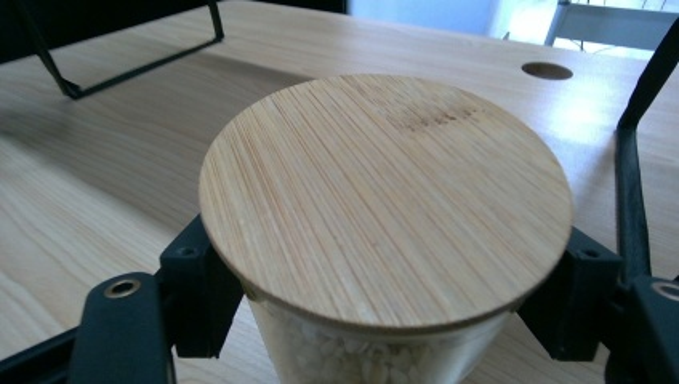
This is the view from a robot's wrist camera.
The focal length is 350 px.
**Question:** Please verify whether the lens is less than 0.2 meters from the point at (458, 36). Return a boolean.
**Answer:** false

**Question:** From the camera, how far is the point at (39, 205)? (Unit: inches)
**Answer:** 8.7 inches from the camera.

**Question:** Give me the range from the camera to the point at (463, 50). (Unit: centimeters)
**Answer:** 42.0 centimeters, roughly.

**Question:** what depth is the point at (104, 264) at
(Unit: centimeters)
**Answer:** I'd estimate 18.5 centimeters.

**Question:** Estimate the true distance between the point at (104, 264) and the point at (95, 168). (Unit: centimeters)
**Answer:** ~10.0 centimeters

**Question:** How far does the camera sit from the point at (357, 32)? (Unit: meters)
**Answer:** About 0.475 meters.

